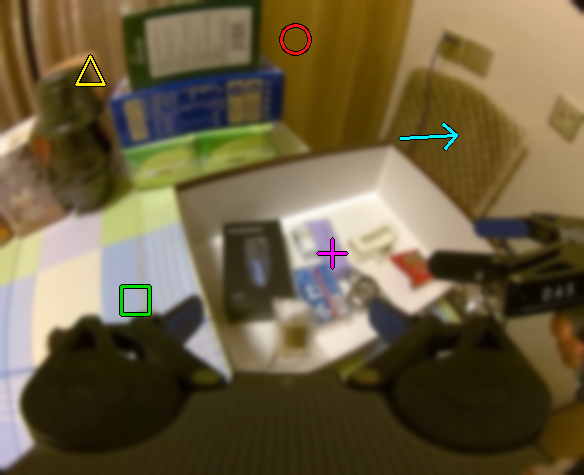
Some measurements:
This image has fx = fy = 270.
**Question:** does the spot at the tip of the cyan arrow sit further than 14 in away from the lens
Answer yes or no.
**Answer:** yes

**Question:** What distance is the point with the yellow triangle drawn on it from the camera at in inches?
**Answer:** 10.7 in

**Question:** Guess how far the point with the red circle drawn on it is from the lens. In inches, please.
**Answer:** 21.1 in

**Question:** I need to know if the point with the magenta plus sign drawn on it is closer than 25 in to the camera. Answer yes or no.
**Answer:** yes

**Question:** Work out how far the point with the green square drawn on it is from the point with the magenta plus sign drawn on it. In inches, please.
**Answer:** 10.9 in

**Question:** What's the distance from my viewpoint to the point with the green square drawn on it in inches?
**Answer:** 12.6 in

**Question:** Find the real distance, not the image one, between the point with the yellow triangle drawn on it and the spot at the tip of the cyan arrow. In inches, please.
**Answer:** 33.0 in

